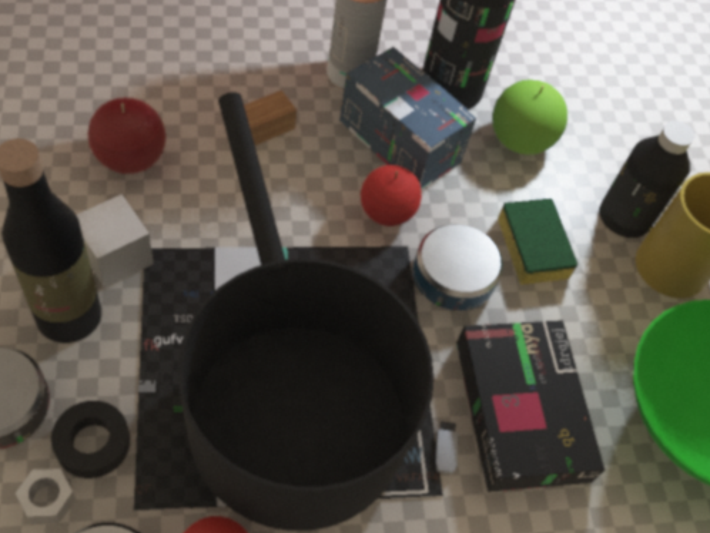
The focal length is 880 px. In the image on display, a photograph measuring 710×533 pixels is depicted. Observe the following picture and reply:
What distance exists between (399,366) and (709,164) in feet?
1.566

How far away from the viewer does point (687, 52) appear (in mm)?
1109

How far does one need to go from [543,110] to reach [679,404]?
326 mm

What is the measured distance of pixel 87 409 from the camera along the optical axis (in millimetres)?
748

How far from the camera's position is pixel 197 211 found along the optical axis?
89.4 cm

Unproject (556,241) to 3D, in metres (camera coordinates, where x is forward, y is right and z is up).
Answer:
(0.891, 0.203, 0.025)

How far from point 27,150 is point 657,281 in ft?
2.005

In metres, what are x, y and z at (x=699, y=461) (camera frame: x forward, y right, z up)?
(0.804, 0.314, -0.178)

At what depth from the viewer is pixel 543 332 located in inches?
32.41

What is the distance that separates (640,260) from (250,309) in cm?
41.2

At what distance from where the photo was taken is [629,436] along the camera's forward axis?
0.815 metres

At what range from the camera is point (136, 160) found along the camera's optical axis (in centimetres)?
86.7

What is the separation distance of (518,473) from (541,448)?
0.108ft

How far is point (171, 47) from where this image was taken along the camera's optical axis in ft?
3.316

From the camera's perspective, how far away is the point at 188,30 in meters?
1.028

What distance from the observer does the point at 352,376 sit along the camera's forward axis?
0.808 metres

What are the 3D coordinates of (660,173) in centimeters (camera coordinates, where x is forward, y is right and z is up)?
(85.8, 29.6, 9.0)
